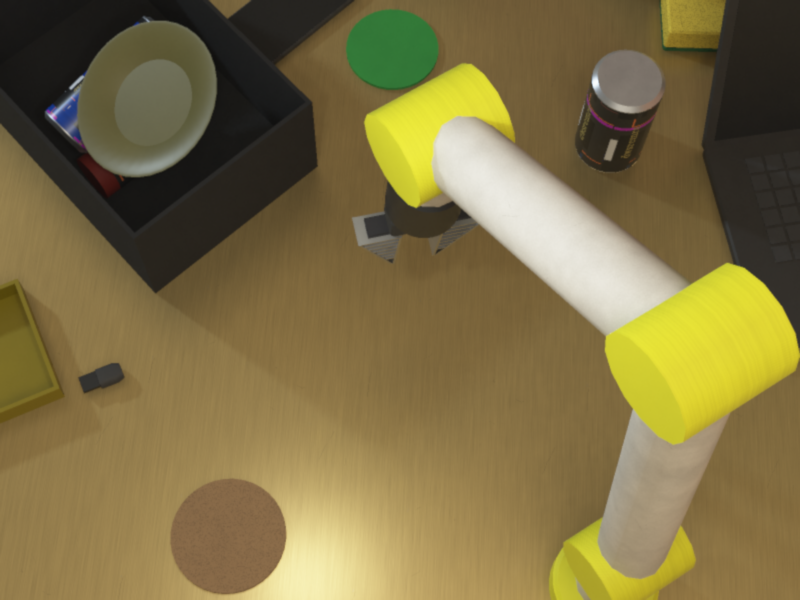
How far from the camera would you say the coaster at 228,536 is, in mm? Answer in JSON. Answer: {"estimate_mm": 1146}
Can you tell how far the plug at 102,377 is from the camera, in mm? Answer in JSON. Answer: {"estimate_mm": 1191}
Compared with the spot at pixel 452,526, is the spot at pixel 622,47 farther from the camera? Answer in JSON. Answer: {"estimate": true}
